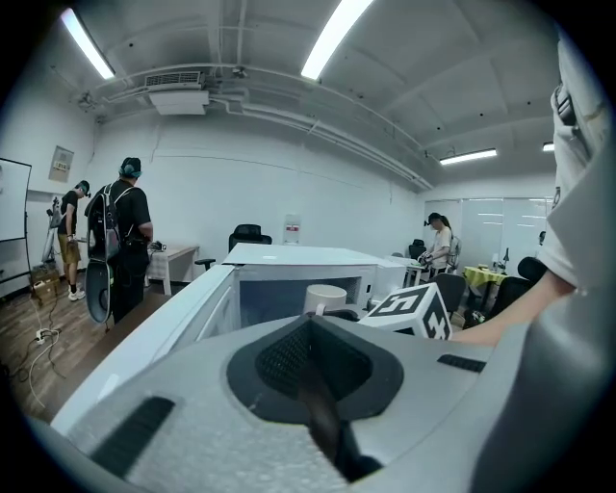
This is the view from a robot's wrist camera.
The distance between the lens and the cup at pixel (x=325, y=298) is 0.26 m.
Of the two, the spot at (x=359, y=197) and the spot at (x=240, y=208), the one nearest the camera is the spot at (x=240, y=208).
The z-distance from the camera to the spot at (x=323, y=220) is 2.65 m.
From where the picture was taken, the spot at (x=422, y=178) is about 2.84 m away.
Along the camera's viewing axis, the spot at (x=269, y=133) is 2.14 m out.
